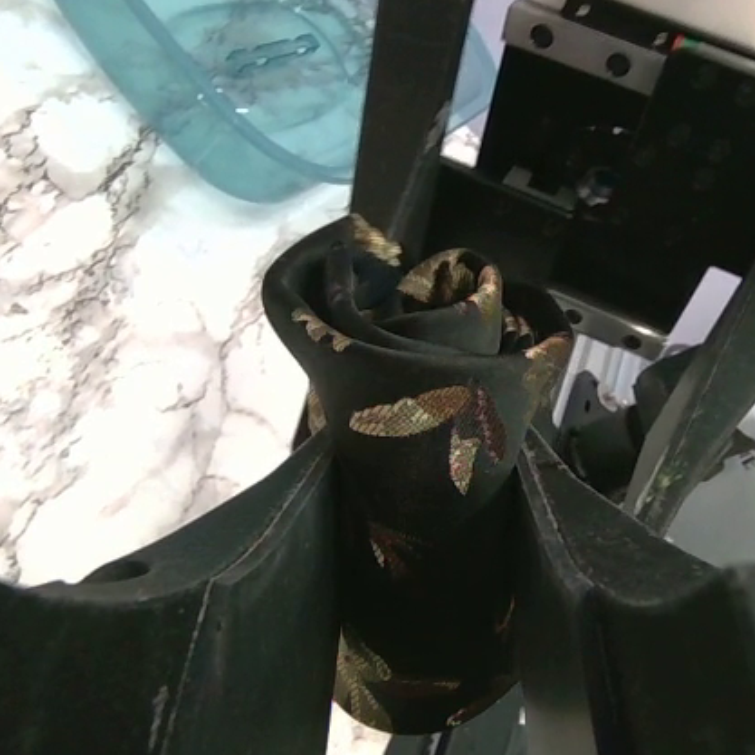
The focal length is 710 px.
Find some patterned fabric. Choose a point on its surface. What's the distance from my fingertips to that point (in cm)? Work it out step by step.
Where the fingertips would meet: at (427, 435), depth ~ 14.9 cm
Patterned fabric: at (435, 363), depth ~ 10.3 cm
Forward = object depth - fingertip depth = 10.3 - 14.9 = -4.6 cm
Right of the fingertips ~ 0.3 cm
Down from the fingertips ~ -1.6 cm
Total distance = sqrt(forward**2 + right**2 + down**2) = sqrt((-4.6)**2 + 0.3**2 + (-1.6)**2) = 4.9 cm
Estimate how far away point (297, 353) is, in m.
0.116
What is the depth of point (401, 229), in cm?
17.3
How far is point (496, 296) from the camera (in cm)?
13.0
